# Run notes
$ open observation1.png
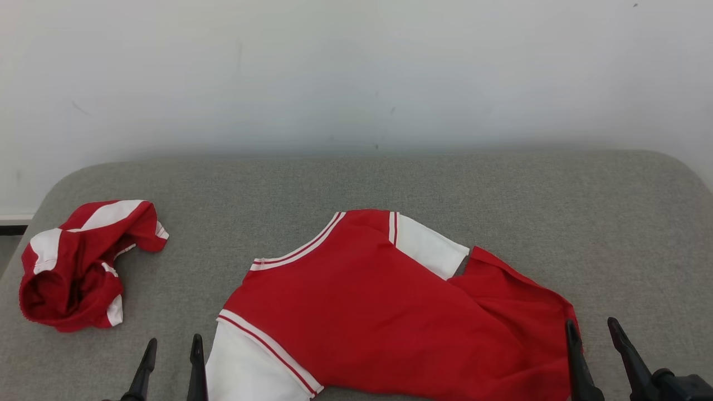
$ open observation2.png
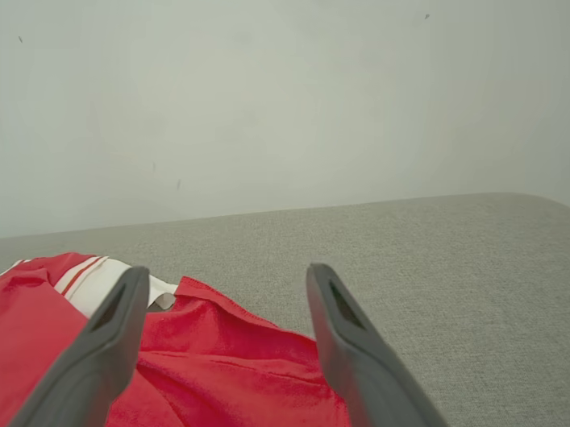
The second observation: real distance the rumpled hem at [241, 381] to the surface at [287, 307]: 9.0 centimetres.
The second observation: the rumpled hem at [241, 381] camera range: 22.0 centimetres.
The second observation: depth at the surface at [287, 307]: 30.2 centimetres.
